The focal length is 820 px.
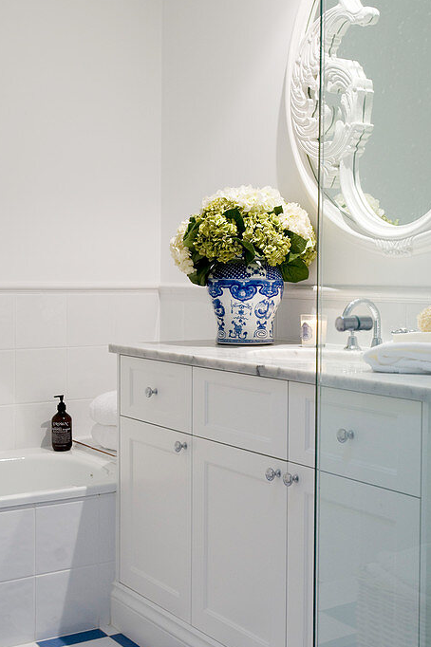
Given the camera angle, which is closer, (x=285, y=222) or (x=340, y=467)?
(x=340, y=467)

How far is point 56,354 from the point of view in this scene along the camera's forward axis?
10.5 ft

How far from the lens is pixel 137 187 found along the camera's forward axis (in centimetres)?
343

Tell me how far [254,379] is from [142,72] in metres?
1.89

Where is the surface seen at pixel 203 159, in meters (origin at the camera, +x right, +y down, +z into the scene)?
(-0.05, -0.63, 3.19)

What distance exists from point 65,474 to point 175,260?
946 millimetres

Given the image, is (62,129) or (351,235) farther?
(62,129)

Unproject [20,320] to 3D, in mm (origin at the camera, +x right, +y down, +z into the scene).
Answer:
(-732, -13, 3136)

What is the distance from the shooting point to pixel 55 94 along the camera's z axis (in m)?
3.21

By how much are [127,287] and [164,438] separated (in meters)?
1.15

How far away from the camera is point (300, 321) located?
2.68 m

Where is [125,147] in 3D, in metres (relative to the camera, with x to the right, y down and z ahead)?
(-0.37, -0.72, 3.39)

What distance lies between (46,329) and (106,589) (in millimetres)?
1030

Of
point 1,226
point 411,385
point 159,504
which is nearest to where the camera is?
point 411,385

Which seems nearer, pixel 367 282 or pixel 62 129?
pixel 367 282

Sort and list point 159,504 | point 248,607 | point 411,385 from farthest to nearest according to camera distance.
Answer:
point 159,504, point 248,607, point 411,385

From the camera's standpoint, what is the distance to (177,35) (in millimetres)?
3343

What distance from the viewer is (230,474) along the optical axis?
82.0 inches

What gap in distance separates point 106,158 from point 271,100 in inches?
32.4

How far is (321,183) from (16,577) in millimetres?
1872

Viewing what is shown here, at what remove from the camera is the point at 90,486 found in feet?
8.53

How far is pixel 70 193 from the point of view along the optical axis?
3260 millimetres

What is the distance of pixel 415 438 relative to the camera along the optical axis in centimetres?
92
